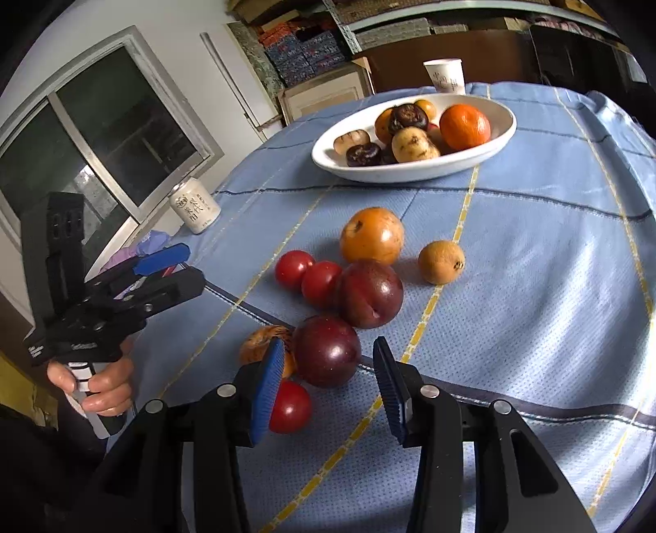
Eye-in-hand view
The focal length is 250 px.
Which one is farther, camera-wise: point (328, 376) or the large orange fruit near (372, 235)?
the large orange fruit near (372, 235)

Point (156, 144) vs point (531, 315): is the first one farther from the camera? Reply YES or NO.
YES

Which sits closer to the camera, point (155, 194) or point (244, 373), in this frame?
point (244, 373)

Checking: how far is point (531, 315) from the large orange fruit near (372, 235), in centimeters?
10.9 cm

